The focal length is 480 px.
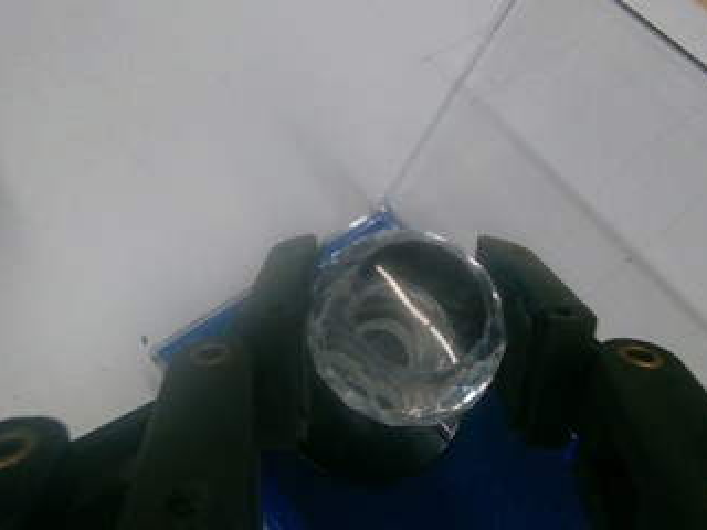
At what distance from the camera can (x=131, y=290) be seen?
15.8 centimetres

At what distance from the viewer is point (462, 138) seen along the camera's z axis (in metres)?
0.197

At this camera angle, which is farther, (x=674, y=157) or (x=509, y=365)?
(x=674, y=157)

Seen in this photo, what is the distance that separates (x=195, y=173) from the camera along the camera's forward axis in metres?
0.178

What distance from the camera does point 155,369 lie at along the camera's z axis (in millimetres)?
148

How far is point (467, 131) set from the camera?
7.82 inches

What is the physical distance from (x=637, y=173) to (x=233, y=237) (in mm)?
165

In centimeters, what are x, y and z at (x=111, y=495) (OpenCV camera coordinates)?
(-3.1, 3.0, 6.2)

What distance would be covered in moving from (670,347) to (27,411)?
8.18 inches

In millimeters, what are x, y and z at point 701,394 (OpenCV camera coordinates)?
(46, 17, 62)

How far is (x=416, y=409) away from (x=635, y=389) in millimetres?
34

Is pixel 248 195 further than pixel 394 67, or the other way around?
pixel 394 67

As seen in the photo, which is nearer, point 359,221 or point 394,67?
point 359,221

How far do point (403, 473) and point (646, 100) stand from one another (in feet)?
0.655

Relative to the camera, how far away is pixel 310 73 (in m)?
0.204

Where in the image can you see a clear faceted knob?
(403, 325)

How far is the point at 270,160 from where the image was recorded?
18.4cm

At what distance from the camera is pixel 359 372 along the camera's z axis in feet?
0.272
